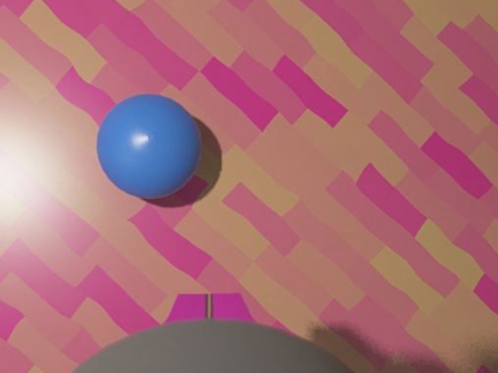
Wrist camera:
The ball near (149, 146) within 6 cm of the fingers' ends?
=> no
